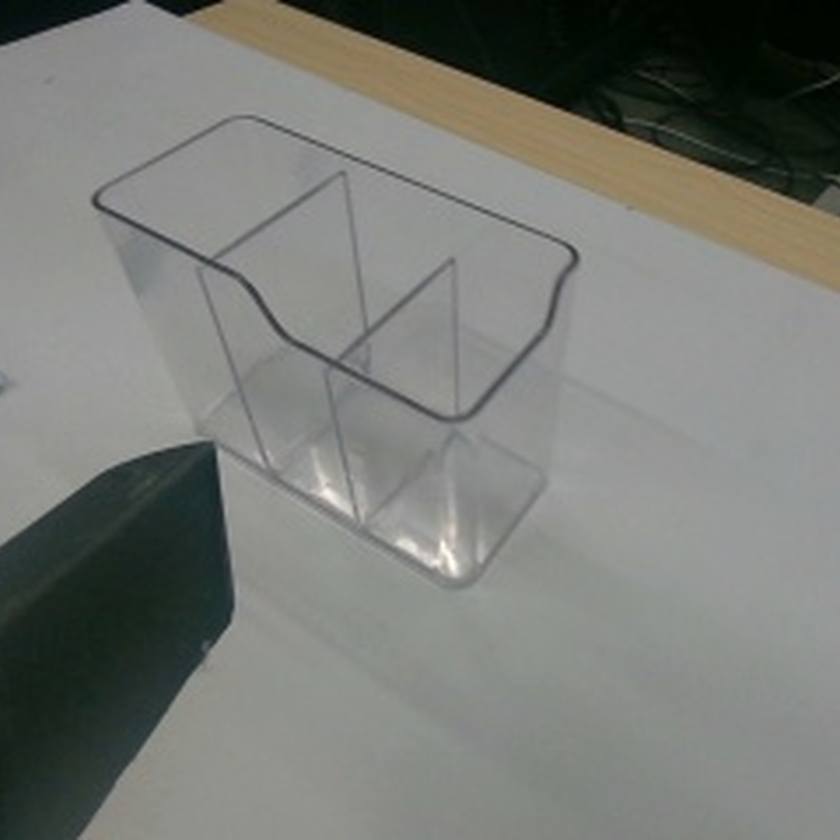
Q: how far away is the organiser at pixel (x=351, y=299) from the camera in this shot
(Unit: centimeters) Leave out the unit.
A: 26.1
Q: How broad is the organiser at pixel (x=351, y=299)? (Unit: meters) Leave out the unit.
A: 0.152
